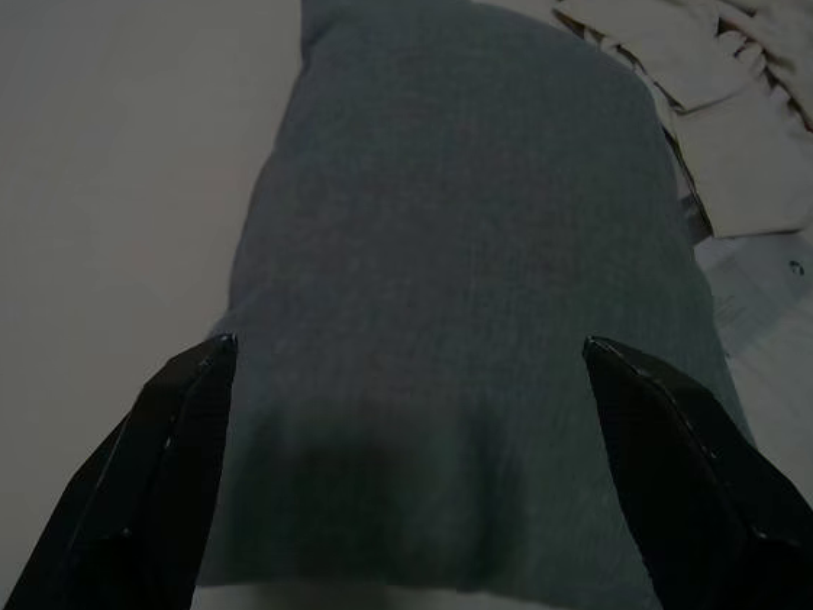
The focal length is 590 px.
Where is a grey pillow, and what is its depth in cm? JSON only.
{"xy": [478, 268], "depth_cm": 24.9}
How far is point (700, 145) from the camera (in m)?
0.47
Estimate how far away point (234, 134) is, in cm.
43.6
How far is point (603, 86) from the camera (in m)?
0.35
